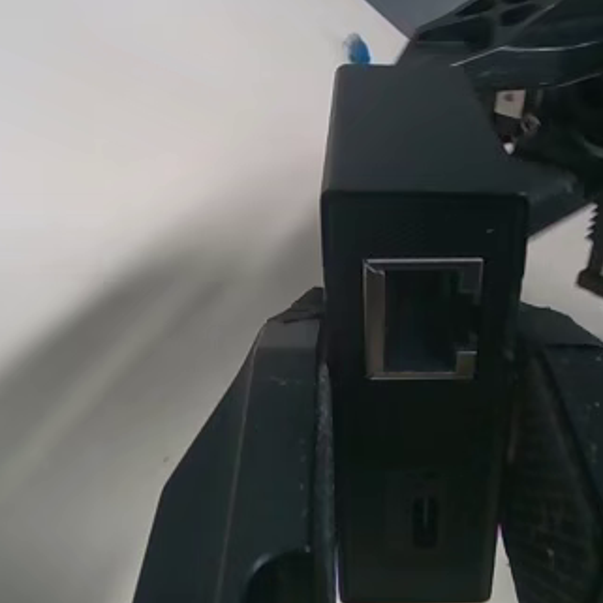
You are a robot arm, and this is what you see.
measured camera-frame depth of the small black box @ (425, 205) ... 7 centimetres
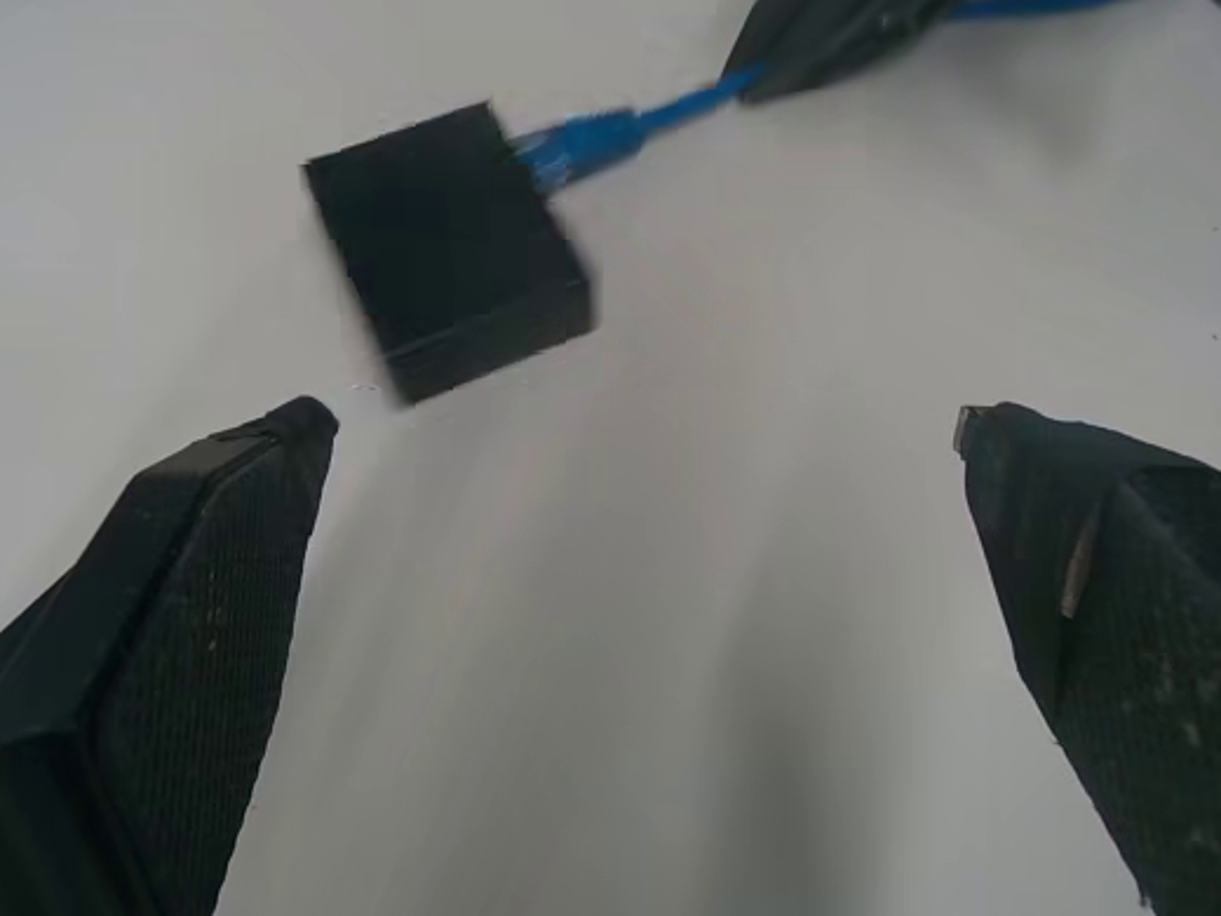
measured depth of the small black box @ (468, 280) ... 18 centimetres
